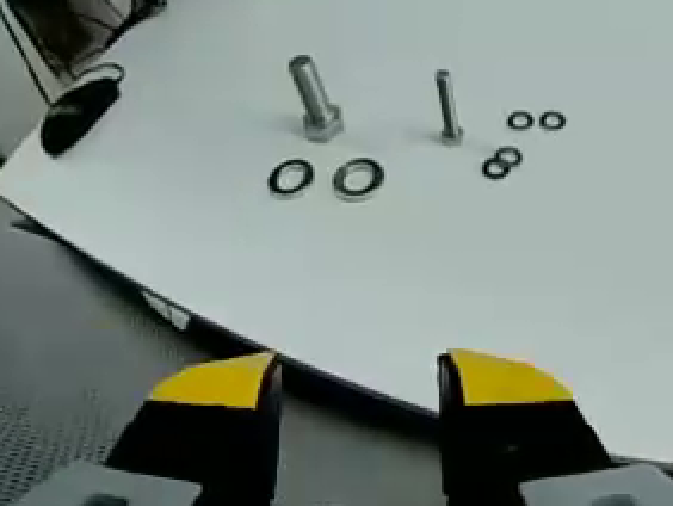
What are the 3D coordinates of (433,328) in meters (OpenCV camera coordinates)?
(0.054, 0.044, 0.280)

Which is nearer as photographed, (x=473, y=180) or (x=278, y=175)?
(x=473, y=180)

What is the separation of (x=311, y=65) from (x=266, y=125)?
91mm

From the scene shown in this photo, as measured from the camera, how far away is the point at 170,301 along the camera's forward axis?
0.341 m

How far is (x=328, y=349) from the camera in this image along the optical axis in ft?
0.954

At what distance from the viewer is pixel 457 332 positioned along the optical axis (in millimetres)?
274

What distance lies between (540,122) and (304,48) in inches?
9.58

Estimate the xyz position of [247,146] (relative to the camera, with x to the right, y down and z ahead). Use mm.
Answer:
(-74, -86, 403)

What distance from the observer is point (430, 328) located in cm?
28.1

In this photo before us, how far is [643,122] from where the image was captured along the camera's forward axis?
0.997 feet

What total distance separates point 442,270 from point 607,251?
0.329 feet

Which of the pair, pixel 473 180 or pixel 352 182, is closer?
pixel 473 180

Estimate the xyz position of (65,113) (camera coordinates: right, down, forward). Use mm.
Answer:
(-295, -137, 475)

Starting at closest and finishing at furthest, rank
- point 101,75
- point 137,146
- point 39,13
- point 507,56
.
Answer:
1. point 507,56
2. point 137,146
3. point 101,75
4. point 39,13

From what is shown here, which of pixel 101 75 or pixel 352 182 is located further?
pixel 101 75

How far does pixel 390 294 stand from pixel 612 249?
136 mm

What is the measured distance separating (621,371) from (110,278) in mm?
378

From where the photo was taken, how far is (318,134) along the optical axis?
14.89 inches

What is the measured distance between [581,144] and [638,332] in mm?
140

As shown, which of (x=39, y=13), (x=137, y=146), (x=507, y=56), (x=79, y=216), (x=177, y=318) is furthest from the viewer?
(x=39, y=13)

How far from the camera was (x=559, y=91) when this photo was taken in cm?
34.1

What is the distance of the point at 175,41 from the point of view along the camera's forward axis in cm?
54.4

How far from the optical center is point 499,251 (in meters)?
0.292
